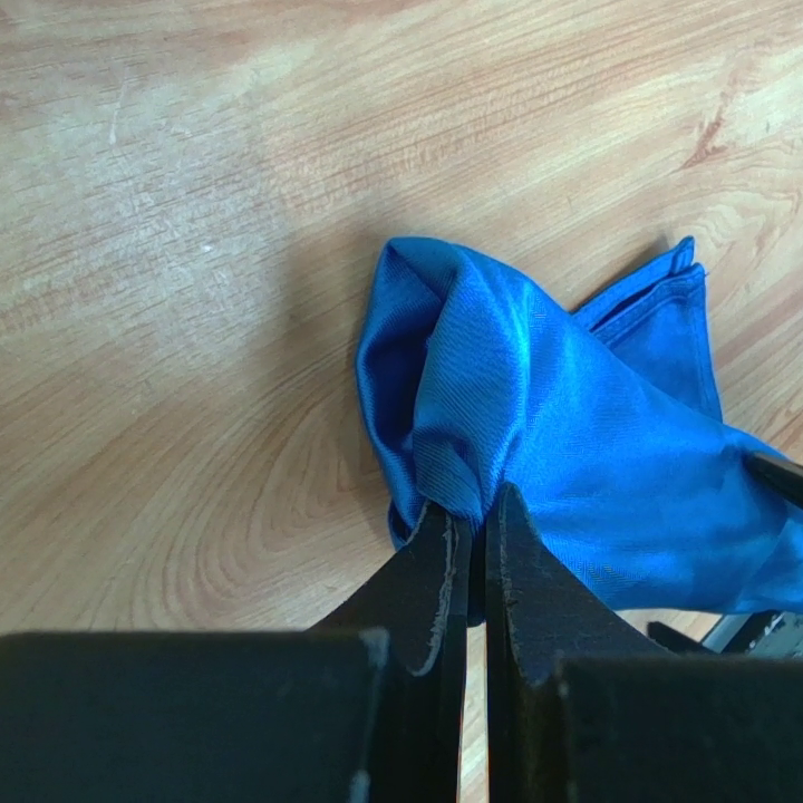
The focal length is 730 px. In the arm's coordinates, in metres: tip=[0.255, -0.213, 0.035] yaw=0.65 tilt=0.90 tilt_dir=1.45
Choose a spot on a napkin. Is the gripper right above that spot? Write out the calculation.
Napkin: at (548, 419)
Spot straight below the gripper: (394, 461)
Gap right in the image ≈ 0.025 m
Gap up in the image ≈ 0.011 m
Image right, in the arm's axes = (cos(yaw), sin(yaw)) = (cos(0.65), sin(0.65)) = (0.796, 0.605)
Image up, in the arm's axes = (-sin(yaw), cos(yaw)) = (-0.605, 0.796)
Move = gap right * image right + gap up * image up = 0.025 * (0.796, 0.605) + 0.011 * (-0.605, 0.796) = (0.013, 0.024) m
New position = tip + move = (0.255, -0.213) + (0.013, 0.024) = (0.268, -0.189) m
Distance to move = sqrt(0.013^2 + 0.024^2) = 0.027 m
Lined up (within 0.02 m)? 0.027 >= 0.02, so no
